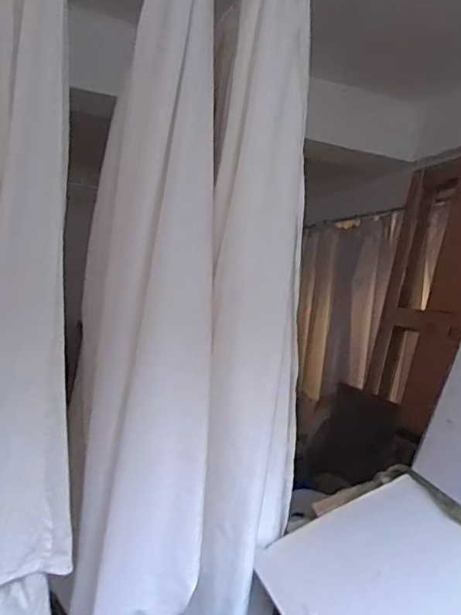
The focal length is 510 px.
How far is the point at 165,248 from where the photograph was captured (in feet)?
2.53

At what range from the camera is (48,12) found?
27.61 inches

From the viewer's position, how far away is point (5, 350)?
67.3cm

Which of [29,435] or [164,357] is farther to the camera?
[164,357]

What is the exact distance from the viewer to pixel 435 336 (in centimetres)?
213.9

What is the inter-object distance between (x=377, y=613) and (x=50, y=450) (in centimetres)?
50.9

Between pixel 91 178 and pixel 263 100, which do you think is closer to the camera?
pixel 263 100

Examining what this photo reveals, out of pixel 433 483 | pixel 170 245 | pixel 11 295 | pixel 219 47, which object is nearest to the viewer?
pixel 11 295

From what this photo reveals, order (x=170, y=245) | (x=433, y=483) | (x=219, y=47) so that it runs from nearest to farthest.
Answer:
(x=170, y=245), (x=433, y=483), (x=219, y=47)

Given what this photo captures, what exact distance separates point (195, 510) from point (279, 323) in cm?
31.9

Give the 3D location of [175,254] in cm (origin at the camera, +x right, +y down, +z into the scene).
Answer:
(-8.0, -7.9, 77.0)

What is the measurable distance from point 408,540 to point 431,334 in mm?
1494

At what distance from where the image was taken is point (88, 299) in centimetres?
88.6

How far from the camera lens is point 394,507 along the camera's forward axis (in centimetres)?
85.9

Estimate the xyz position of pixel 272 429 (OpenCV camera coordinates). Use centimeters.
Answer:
(6.7, 19.0, 79.8)

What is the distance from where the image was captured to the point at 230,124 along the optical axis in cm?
83.2

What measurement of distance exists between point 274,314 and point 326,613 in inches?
17.03

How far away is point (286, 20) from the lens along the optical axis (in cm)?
82.1

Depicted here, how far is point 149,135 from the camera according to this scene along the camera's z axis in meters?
0.78

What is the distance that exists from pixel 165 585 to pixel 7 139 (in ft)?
2.22

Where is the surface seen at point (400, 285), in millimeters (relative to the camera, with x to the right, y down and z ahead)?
(944, -126, 2789)

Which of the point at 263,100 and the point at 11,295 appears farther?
the point at 263,100

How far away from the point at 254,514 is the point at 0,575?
347 millimetres
